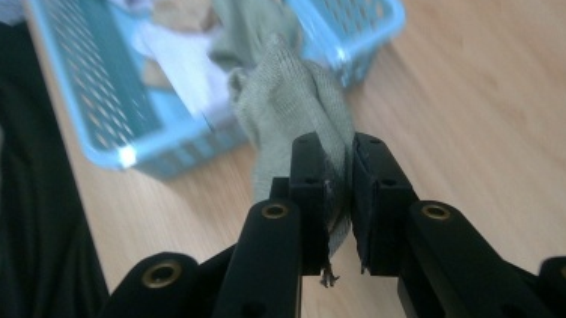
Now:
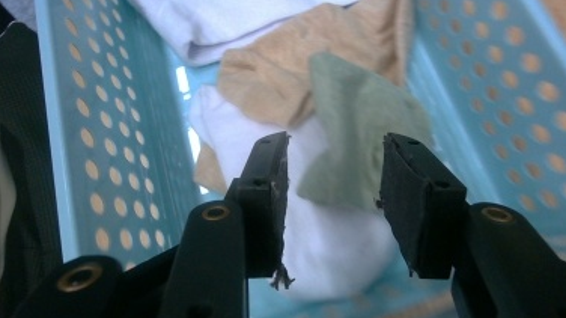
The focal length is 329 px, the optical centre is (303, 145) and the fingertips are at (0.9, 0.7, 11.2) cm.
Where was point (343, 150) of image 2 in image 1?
[234, 38]
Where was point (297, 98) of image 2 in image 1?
[204, 13]
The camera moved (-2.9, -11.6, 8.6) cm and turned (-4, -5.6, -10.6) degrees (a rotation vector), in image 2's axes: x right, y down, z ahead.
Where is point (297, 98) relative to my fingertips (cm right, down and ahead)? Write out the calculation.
Match in image 1: (204, 13)
Lens distortion: small
Without the rotation = (204, 13) rotated by (4, 5.6, 10.6) degrees = (263, -25)
Disparity in y = -25 - 98 = -123 px
Pixels from centre = -25 - 145 = -170 px
Depth = (focal length * move down - pixels from centre * move ahead) / disparity = (329 * (-11.6) - (-170) * 8.6) / (-123) = (-3816.4 - (-1462)) / (-123) = -2354.4 / (-123) = 19.1 cm
Right of the camera = (x - centre x) * depth / focal length = (297 - 303) * 19.1 / 329 = -0.3 cm
Down from the camera = (y - centre y) * depth / focal length = (98 - 145) * 19.1 / 329 = -2.7 cm
From the fingertips = (right, down, depth) - fingertips = (-0.3, -2.7, 19.1) - (0.9, 0.7, 11.2) = (-1.2, -3.4, 7.9) cm
Would closing now pinch that exact spot? no
